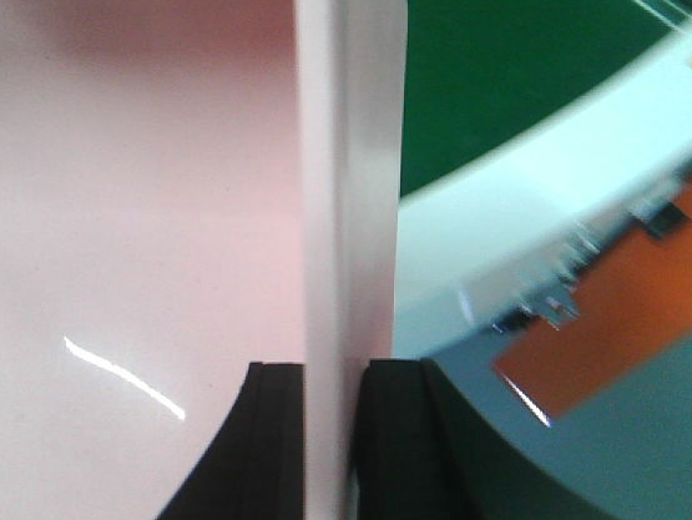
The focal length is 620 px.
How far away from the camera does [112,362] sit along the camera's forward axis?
7.75 inches

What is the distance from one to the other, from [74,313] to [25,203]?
1.52 inches

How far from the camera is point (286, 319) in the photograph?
0.199 meters

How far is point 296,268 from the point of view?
204mm

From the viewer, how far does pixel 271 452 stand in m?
0.084

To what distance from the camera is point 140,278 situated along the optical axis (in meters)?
0.190

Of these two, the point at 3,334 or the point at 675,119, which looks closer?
the point at 3,334

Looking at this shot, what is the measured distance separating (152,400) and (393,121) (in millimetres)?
115

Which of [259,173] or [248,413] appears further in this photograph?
[259,173]

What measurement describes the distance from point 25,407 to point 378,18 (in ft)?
0.560

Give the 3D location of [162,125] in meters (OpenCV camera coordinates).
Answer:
(-0.055, -0.041, 0.183)

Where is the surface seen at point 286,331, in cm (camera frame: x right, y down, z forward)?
(-1.9, 2.3, 19.9)

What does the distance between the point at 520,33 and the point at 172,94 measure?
37.7cm

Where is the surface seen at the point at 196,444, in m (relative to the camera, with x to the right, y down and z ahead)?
(-0.048, 0.059, 0.198)

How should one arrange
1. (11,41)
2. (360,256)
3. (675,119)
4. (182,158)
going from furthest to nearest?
(675,119), (11,41), (182,158), (360,256)

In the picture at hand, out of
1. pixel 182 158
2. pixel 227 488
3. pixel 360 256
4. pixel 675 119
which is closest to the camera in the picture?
pixel 227 488

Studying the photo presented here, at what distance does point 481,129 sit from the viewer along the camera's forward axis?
45.4 centimetres

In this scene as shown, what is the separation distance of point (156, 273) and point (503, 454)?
135 mm

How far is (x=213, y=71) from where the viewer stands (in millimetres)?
187

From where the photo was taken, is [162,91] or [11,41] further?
[11,41]

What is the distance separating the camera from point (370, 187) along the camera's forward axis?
0.133m

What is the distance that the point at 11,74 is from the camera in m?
0.202

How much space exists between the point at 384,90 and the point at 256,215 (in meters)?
0.061
